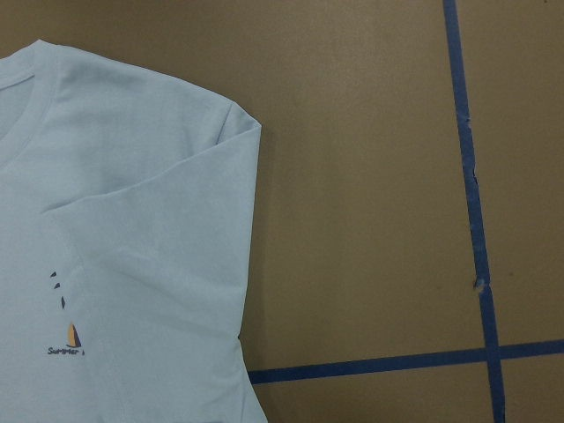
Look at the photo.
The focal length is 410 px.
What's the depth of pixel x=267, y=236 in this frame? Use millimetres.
The photo places pixel x=267, y=236 at a depth of 310 millimeters.

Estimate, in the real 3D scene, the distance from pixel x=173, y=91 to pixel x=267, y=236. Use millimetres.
The direct distance between pixel x=173, y=91 and pixel x=267, y=236 works out to 134 millimeters.

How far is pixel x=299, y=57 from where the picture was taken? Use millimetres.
From the viewpoint of this photo, pixel x=299, y=57 is 318 millimeters away.

